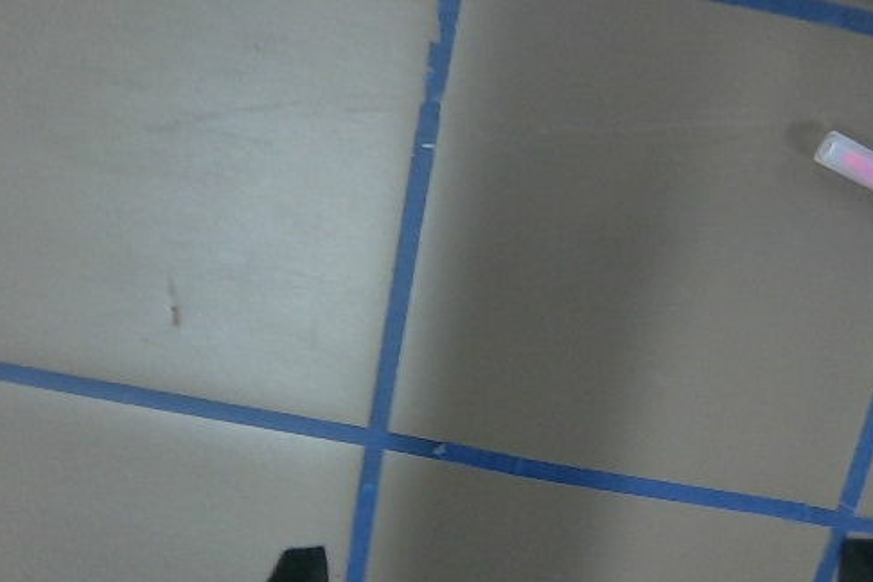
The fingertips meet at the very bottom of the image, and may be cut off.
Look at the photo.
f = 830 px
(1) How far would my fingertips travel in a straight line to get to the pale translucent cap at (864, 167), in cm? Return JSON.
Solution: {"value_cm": 28.5}
